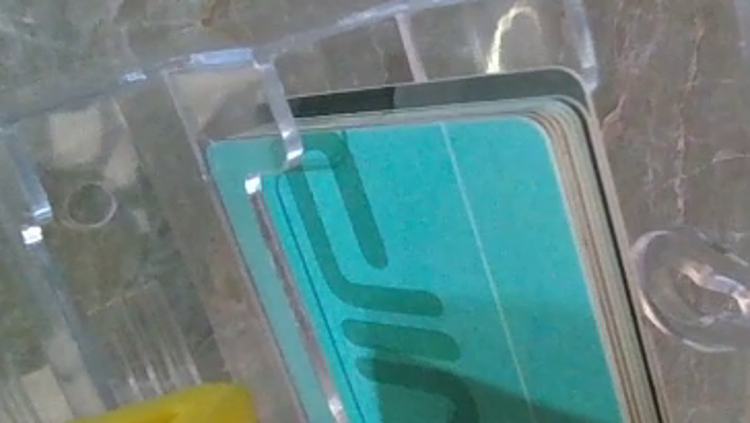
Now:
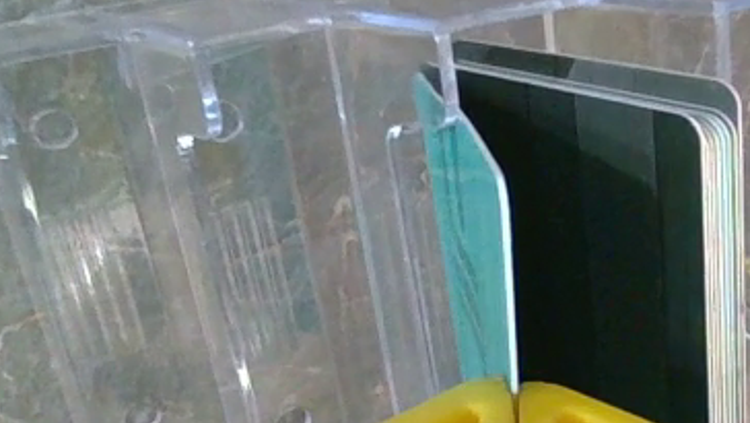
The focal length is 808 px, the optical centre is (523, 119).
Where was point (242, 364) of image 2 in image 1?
out of view
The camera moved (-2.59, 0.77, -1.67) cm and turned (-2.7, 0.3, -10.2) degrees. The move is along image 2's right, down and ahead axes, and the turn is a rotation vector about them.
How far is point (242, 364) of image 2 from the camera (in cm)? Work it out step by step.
In image 1: out of view, so can't triangulate
Depth ≈ 17.2 cm
